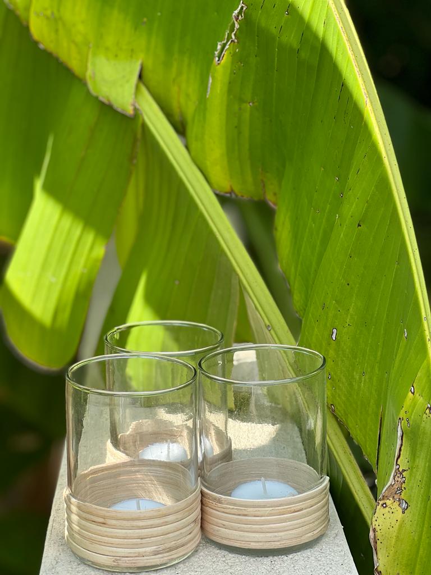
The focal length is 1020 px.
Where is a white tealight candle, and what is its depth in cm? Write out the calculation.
Position in the image: (263, 489)
Edge pixels: (232, 491), (295, 489)
Span in pixels = sqrt((295 - 232)**2 + (491 - 489)**2) = 63 px
True span ~ 3.7 cm
Distance from the camera = focal length * true span / span in pixels = 1020 * 3.7 / 63 = 59.9 cm
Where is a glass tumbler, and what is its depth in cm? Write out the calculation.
Position in the image: (140, 479)
Edge pixels: (132, 354), (133, 569)
Span in pixels = sqrt((133 - 132)**2 + (569 - 354)**2) = 215 px
True span ~ 12.4 cm
Distance from the camera = focal length * true span / span in pixels = 1020 * 12.4 / 215 = 58.8 cm
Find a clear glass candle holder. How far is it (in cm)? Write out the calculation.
Position in the image: (264, 446)
Edge pixels: (262, 344), (266, 548)
Span in pixels = sqrt((266 - 262)**2 + (548 - 344)**2) = 204 px
True span ~ 12.0 cm
Distance from the camera = focal length * true span / span in pixels = 1020 * 12.0 / 204 = 60.0 cm
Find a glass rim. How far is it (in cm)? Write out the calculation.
Position in the image: (128, 356)
Edge pixels: (66, 375), (196, 375)
Span in pixels = 196 - 66 = 130 px
True span ~ 7.5 cm
Distance from the camera = focal length * true span / span in pixels = 1020 * 7.5 / 130 = 58.8 cm
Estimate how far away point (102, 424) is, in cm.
58.1
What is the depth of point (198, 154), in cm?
73.5
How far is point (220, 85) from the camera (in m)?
0.682
